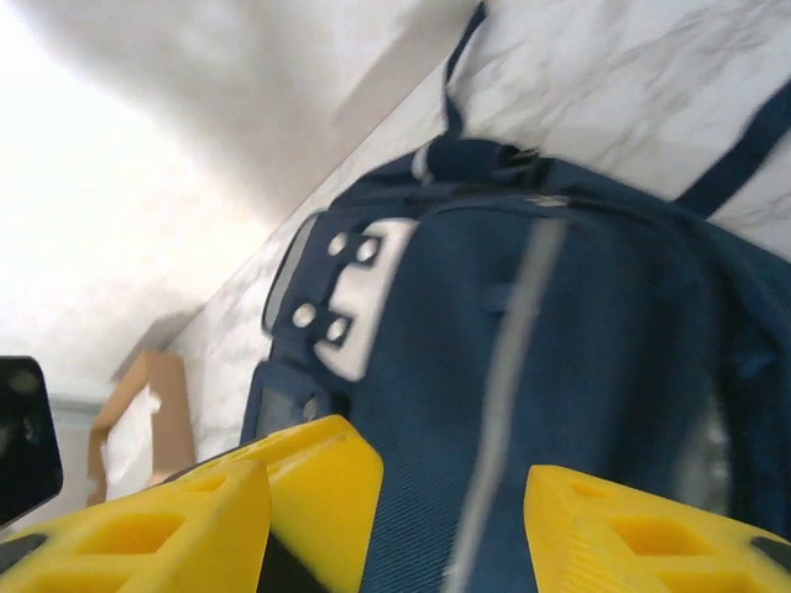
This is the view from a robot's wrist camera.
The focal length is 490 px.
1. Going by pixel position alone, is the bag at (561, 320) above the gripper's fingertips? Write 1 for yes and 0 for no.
1.
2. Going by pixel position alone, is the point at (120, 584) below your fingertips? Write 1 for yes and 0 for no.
1.
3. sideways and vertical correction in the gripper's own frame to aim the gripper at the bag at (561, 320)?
71 mm right, 25 mm down.
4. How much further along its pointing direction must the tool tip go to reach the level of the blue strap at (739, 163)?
About 243 mm.
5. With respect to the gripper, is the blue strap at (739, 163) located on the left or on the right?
Right.
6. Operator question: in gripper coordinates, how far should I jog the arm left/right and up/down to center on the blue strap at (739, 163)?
213 mm right, 24 mm up.
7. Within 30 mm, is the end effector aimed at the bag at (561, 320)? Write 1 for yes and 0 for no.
0
